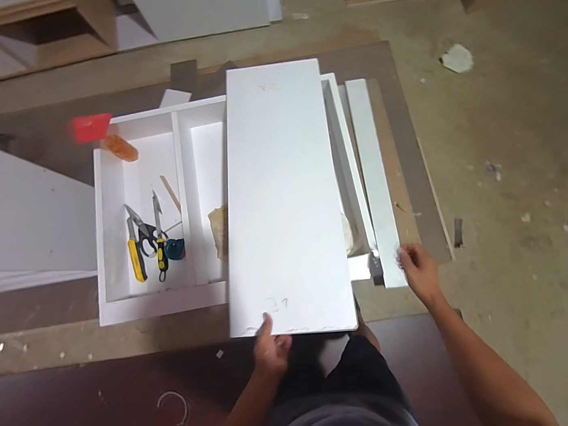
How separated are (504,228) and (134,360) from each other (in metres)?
1.982

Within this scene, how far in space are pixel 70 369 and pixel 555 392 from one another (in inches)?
92.83

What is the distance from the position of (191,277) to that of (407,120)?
4.301 ft

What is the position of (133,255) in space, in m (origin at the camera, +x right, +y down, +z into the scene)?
(-0.497, 0.141, 0.878)

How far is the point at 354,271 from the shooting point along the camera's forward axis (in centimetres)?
65.0

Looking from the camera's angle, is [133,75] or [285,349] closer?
[285,349]

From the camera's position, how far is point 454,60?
1605 mm

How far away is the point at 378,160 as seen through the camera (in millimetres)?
1341

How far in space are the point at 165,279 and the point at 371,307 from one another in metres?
0.940

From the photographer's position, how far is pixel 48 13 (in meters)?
1.442

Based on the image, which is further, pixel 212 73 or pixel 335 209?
pixel 212 73

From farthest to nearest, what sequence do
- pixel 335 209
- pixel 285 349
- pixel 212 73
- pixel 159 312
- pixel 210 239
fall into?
1. pixel 212 73
2. pixel 210 239
3. pixel 159 312
4. pixel 335 209
5. pixel 285 349

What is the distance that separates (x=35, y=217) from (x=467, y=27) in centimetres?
228.8

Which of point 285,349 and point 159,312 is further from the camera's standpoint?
point 159,312

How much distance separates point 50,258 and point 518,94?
7.491 ft

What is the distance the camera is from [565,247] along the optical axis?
1319 mm

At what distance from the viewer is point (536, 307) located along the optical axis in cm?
129.9

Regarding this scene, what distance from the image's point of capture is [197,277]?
81.1 centimetres

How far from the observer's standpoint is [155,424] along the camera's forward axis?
1.253 metres

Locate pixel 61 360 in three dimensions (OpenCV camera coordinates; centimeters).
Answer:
(-112.6, 74.5, 134.8)

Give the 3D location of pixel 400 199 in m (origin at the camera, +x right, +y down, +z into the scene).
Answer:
(0.560, -0.063, 1.277)

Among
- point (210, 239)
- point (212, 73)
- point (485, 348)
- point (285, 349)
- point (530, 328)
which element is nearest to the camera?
point (485, 348)

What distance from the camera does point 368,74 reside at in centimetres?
150.5
